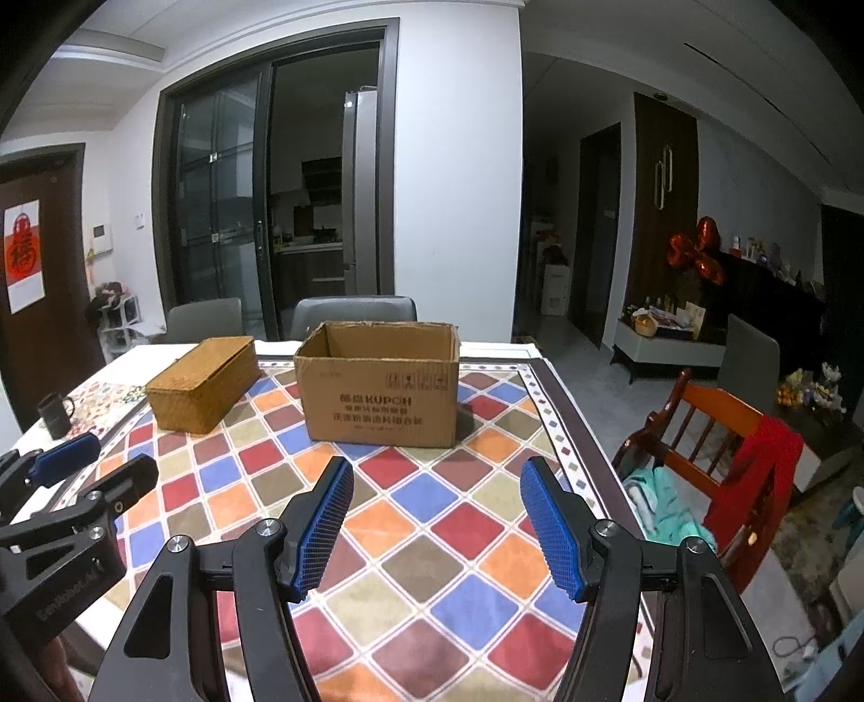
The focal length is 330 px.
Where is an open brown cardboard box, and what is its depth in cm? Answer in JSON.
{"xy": [381, 386], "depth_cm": 44.7}
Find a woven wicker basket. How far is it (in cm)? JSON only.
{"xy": [203, 384], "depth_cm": 48.2}
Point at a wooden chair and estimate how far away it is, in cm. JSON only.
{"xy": [720, 407], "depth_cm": 51.3}
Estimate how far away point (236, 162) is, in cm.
133.5
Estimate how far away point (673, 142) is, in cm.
164.2
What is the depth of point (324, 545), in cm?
8.5
